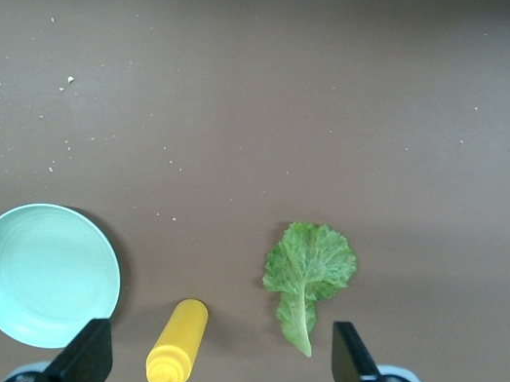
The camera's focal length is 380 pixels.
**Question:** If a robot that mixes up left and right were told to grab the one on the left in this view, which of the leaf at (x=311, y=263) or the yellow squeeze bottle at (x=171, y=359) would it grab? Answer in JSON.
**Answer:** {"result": "the leaf"}

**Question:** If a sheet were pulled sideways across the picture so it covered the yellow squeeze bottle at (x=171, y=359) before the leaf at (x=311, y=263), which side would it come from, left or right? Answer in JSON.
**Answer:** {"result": "left"}

